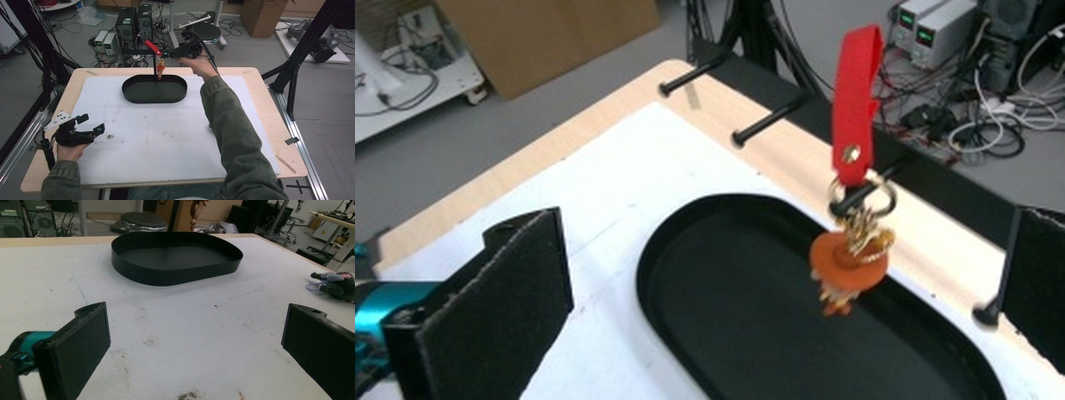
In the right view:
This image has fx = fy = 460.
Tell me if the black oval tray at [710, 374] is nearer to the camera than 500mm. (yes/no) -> yes
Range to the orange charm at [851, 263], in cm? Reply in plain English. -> From the viewpoint of this photo, the orange charm at [851, 263] is 23.5cm away.
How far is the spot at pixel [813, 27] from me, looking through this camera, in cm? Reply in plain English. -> Relative to the camera, the spot at pixel [813, 27] sits at a depth of 178.7cm.
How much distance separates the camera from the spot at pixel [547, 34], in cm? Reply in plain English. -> From the lens, the spot at pixel [547, 34] is about 176.1cm away.
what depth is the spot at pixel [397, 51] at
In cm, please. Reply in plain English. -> Measured from the camera, the spot at pixel [397, 51] is 205.4cm away.
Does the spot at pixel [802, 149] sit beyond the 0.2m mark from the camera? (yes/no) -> yes
